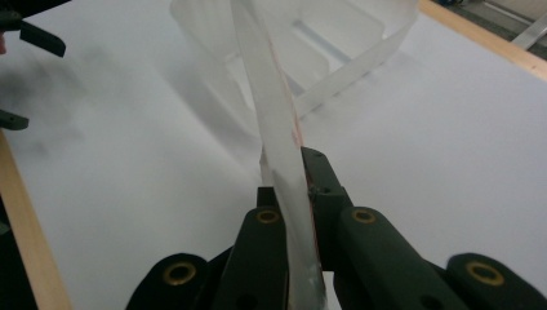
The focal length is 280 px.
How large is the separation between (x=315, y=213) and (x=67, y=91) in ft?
1.228

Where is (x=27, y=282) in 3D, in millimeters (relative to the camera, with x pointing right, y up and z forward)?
(-207, -107, 235)

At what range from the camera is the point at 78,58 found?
35.8cm

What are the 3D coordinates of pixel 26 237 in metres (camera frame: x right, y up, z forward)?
(-0.224, -0.075, 0.253)

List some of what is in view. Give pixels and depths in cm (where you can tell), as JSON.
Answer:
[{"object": "bag", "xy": [278, 129]}, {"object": "container", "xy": [334, 52], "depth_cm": 34.4}]

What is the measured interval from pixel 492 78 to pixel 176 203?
1.215 ft

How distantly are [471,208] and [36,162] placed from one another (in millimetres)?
427

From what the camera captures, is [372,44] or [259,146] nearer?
[259,146]

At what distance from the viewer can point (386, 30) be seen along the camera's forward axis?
1.120 ft

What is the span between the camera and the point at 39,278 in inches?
9.31

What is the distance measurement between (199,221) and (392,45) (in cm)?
27.5

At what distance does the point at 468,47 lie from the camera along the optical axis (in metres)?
0.342

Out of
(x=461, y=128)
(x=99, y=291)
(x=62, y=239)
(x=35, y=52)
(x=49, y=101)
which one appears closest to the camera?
(x=99, y=291)

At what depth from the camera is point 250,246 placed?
0.063 m

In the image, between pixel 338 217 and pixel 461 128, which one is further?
pixel 461 128

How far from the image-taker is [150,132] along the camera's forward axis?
0.302m

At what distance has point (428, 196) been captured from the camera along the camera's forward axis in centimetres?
25.6

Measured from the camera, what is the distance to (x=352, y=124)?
295 millimetres
